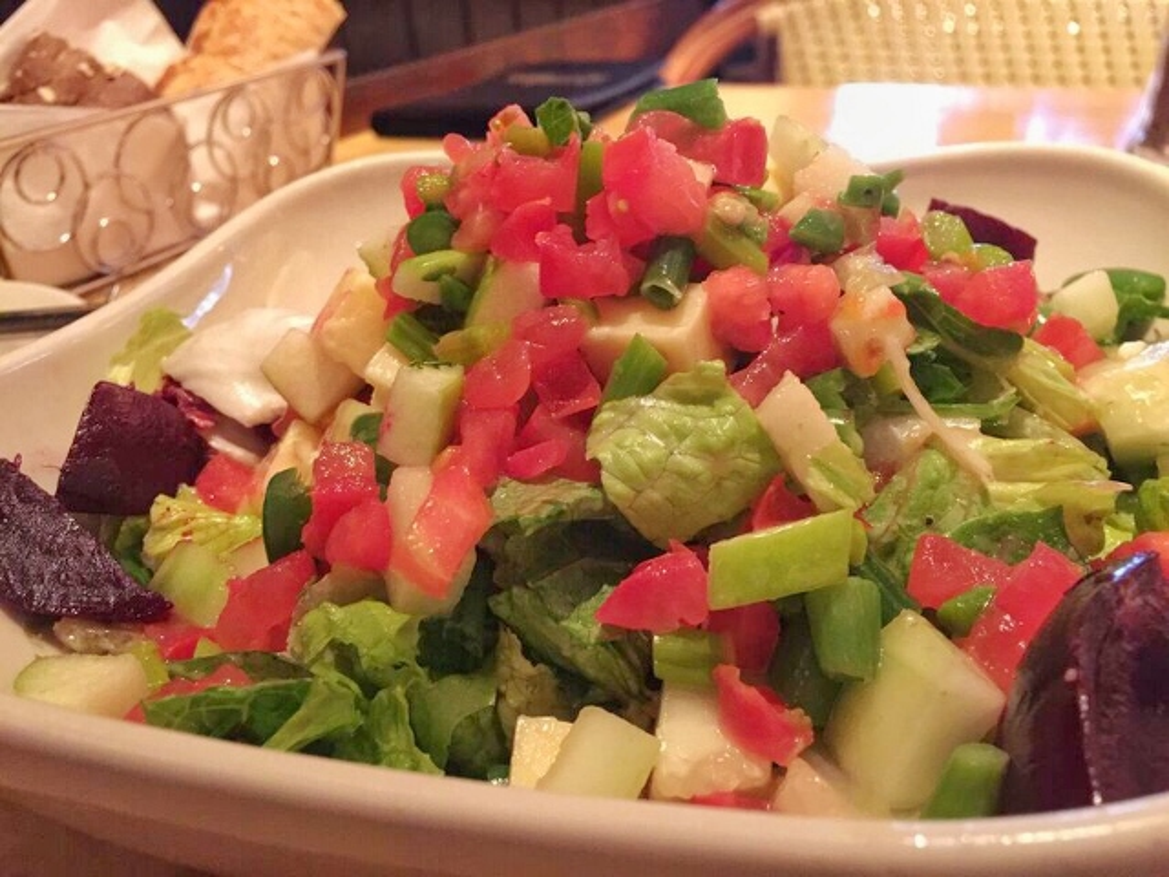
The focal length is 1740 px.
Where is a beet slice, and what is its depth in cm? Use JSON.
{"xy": [128, 454], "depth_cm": 29.0}
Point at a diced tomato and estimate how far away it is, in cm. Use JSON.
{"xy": [1020, 612], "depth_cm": 23.2}
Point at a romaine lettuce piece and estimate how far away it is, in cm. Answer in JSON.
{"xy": [682, 454], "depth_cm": 24.2}
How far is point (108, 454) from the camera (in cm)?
28.7
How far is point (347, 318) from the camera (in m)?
0.289
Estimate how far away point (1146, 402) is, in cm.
28.1
